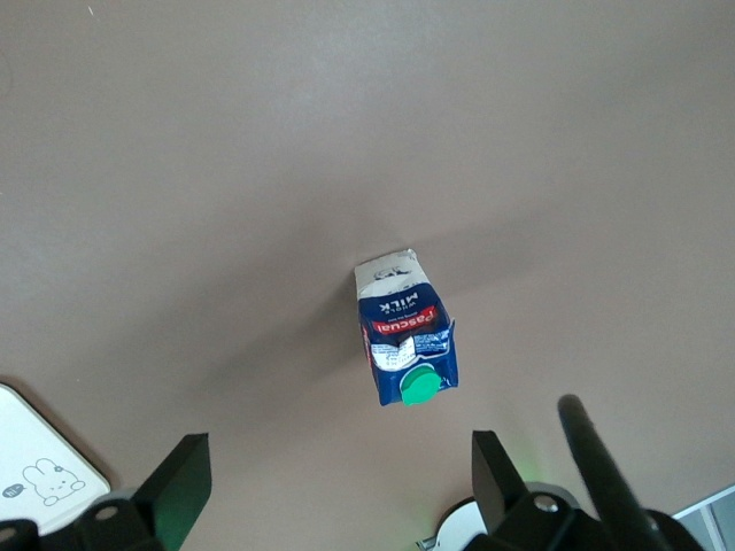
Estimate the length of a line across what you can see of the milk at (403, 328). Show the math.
Real span ≈ 7.1 cm
Edge pixels: (363, 336), (450, 319)
Apparent span = √((450 - 363)² + (336 - 319)²) = 89 px
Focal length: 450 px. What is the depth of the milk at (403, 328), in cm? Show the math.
Depth = focal length × real span / apparent span = 450 × 7.1 / 89 = 35.9 cm
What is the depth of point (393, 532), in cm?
66.5
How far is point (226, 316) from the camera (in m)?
0.522
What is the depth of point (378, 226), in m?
0.510
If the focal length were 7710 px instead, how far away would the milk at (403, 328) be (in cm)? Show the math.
Depth = focal length × real span / apparent span = 7710 × 7.1 / 89 = 615.1 cm
